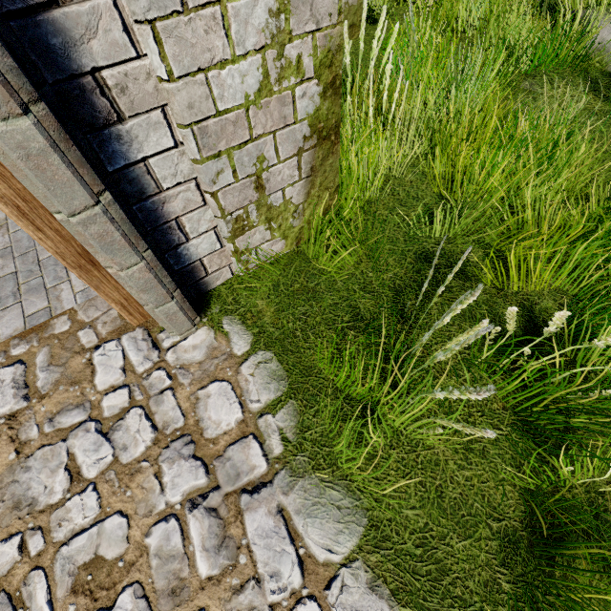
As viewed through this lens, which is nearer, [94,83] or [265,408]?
[94,83]

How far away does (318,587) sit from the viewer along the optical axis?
1.45 meters

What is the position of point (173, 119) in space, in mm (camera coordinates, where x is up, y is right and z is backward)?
(872, -621, -1435)

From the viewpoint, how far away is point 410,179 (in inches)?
116

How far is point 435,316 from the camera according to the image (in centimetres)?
215

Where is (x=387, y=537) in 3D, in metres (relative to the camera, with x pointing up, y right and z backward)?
(-1.17, 0.41, -1.54)

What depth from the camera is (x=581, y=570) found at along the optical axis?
4.34 feet

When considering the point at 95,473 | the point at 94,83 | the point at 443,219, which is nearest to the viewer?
the point at 94,83

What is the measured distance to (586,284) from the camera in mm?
2205

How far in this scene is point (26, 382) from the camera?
209cm

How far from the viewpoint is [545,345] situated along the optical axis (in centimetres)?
203

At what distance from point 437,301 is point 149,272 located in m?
1.89

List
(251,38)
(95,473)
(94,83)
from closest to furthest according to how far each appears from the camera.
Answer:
(94,83), (251,38), (95,473)

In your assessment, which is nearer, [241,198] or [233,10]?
[233,10]

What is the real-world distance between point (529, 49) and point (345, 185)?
12.1 feet

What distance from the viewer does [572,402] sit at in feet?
5.15

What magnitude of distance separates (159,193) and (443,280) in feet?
6.52

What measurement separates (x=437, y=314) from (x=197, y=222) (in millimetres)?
1727

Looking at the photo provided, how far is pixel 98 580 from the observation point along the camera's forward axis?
1.51m

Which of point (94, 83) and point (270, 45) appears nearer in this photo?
point (94, 83)

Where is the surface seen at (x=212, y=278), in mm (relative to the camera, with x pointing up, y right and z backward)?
(205, -702, -2305)

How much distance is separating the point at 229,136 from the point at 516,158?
2.56m

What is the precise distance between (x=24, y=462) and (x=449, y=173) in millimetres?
3939
